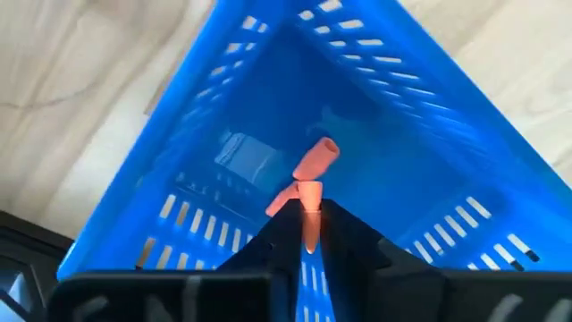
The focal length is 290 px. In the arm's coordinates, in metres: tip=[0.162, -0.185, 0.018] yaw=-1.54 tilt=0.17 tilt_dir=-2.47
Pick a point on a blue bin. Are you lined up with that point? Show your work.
Blue bin: pixel (267, 106)
Where the gripper would land: (303, 175)
Error right in the image ≈ -0.015 m
Error up in the image ≈ 0.032 m
Image right, in the arm's axes = (cos(yaw), sin(yaw)) = (cos(-1.54), sin(-1.54)) = (0.031, -1.000)
Image up, in the arm's axes = (-sin(yaw), cos(yaw)) = (1.000, 0.031)
Move = error right * image right + error up * image up = -0.015 * (0.031, -1.000) + 0.032 * (1.000, 0.031) = (0.032, 0.016) m
Goal = tip + move = (0.162, -0.185) + (0.032, 0.016) = (0.194, -0.169) m
Length of the move = sqrt(0.032^2 + 0.016^2) = 0.036 m
Lined up (within 0.02 m)? 0.036 >= 0.02, so no
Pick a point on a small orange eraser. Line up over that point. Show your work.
Small orange eraser: pixel (309, 215)
Where the gripper would land: (303, 175)
Error right in the image ≈ -0.004 m
Error up in the image ≈ 0.006 m (measured parallel to the ground, though from here the point appears below the landing spot)
Image right, in the arm's axes = (cos(yaw), sin(yaw)) = (cos(-1.54), sin(-1.54)) = (0.031, -1.000)
Image up, in the arm's axes = (-sin(yaw), cos(yaw)) = (1.000, 0.031)
Move = error right * image right + error up * image up = -0.004 * (0.031, -1.000) + 0.006 * (1.000, 0.031) = (0.006, 0.004) m
Goal = tip + move = (0.162, -0.185) + (0.006, 0.004) = (0.168, -0.181) m
Length of the move = sqrt(0.006^2 + 0.004^2) = 0.007 m
Lined up already (within 0.02 m)? 0.007 < 0.02, so yes
